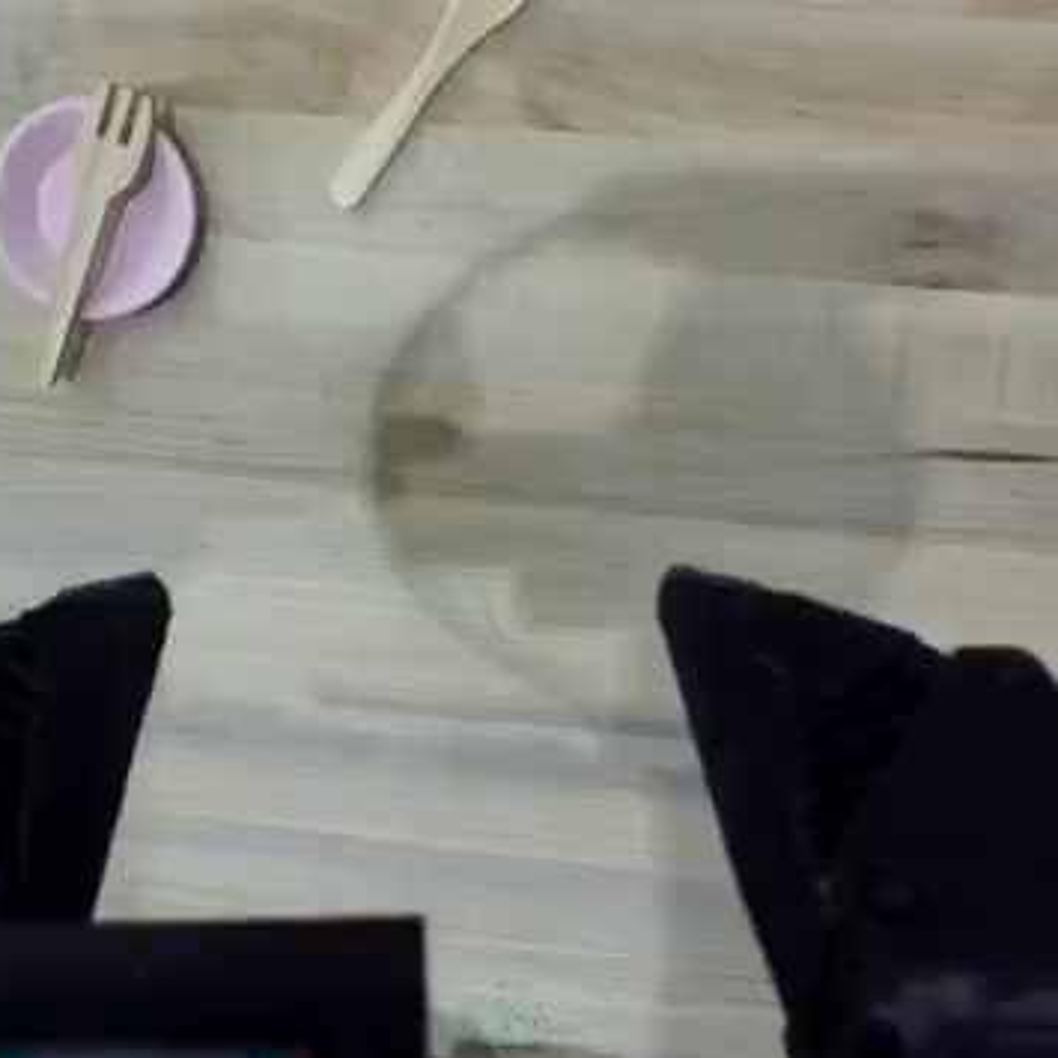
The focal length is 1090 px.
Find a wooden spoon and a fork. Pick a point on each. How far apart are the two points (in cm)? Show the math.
Wooden spoon: pixel (374, 147), depth ≈ 39.4 cm
Fork: pixel (123, 117), depth ≈ 38.9 cm
Offset across the image ≈ 9.0 cm
Depth offset = 39.4 - 38.9 = 0.5 cm
Distance = √(offset across the image² + depth offset²) = √(9.0² + 0.5²) = 9.0 cm
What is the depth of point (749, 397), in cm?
40.1
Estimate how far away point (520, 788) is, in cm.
43.9
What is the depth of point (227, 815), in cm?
45.5
